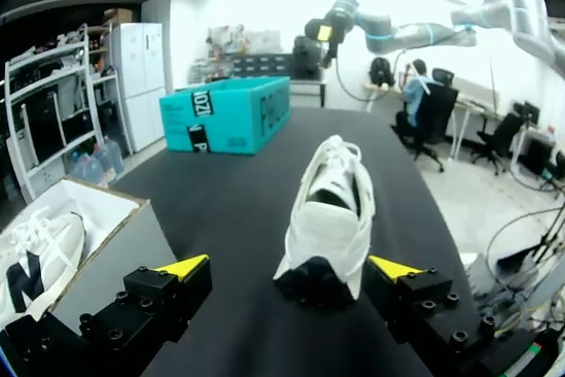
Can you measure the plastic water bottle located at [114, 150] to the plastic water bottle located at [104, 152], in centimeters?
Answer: 18.5 cm
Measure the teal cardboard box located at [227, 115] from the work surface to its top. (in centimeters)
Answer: 15.6 cm
